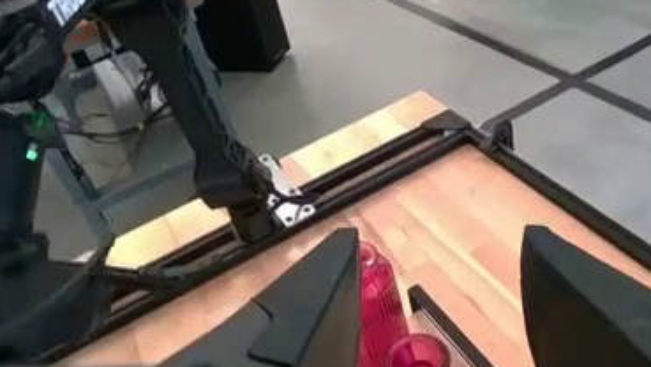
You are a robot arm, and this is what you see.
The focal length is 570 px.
How far is pixel [434, 87] from where the picture was taken, in centimetres?
261 centimetres.

How far is pixel [29, 145] from where the picture was taken, in centimetres?
36 centimetres.

How far is pixel [586, 106] from where the picture was taken, in centimetres?
225 centimetres.

How far is pixel [22, 251] from where the picture was taken, in centimetres?
36 centimetres.

How far is pixel [228, 13] from where the picture was taken, in centimetres?
290 centimetres.

How far is pixel [565, 346] from where the picture was taken, in centimetres?
8 centimetres.

What is the Euclidean distance between pixel [22, 251] and pixel [586, 106], in centimetres?
230 centimetres.

